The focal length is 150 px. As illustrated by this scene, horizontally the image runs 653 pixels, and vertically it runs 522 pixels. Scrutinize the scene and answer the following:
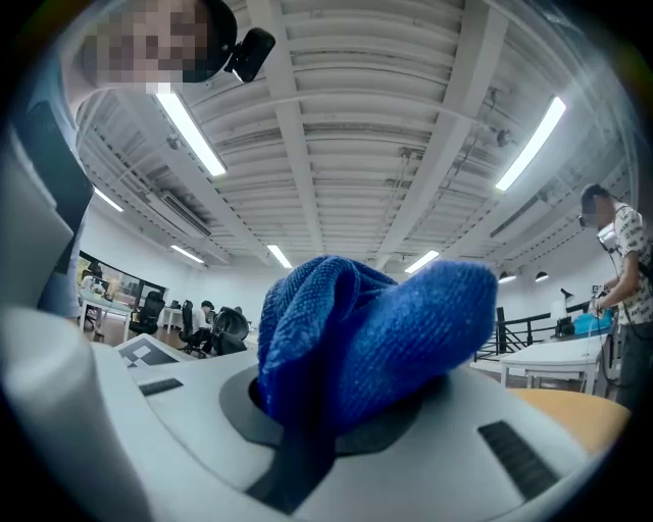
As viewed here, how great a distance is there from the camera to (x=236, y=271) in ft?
12.208

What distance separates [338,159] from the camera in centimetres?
153.7

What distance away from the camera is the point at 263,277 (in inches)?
144.74

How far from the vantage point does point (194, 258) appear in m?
3.431

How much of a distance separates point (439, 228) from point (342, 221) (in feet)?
6.007

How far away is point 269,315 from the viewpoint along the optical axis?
0.277 feet

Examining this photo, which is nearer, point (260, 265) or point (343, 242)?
point (343, 242)

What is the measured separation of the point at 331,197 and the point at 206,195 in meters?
1.914

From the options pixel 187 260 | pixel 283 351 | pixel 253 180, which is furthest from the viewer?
pixel 187 260

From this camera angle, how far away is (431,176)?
4.397 ft

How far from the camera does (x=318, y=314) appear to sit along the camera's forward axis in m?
0.075

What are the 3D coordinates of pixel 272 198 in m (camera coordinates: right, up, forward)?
(-0.810, 0.934, 2.199)

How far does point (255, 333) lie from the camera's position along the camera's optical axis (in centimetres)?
251.0

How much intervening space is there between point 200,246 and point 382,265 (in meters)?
4.415

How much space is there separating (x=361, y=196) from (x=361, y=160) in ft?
1.830

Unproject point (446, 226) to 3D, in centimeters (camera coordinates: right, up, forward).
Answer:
(220.8, 59.5, 237.7)

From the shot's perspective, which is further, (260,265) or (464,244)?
(260,265)
